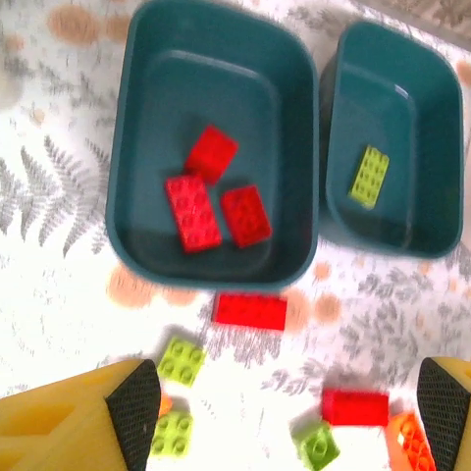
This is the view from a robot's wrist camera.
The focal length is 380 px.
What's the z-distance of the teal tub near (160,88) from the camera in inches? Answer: About 14.0 inches from the camera.
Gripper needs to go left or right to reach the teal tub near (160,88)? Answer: That's left.
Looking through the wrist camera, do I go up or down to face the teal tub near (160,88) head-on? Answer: Up, as the camera sees it.
